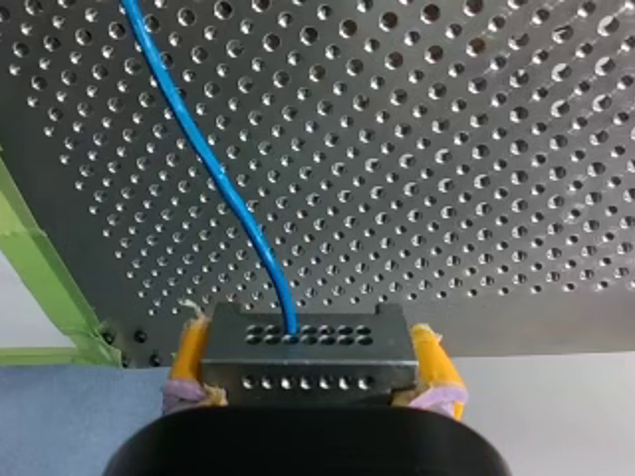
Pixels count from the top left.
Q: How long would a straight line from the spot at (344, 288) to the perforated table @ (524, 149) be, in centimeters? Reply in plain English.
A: Around 15.2 cm, point to point.
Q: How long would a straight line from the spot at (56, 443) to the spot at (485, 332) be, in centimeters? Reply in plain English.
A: Around 49.8 cm, point to point.
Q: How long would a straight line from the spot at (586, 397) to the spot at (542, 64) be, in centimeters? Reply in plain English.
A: Around 28.9 cm, point to point.
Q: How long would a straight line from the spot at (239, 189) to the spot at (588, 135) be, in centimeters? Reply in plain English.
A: Around 20.0 cm, point to point.
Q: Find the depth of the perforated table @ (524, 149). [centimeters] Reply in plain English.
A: 33.4 cm from the camera.
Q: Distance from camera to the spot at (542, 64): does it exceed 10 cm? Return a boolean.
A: true
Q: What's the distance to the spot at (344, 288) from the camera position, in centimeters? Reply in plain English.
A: Approximately 41.7 cm.
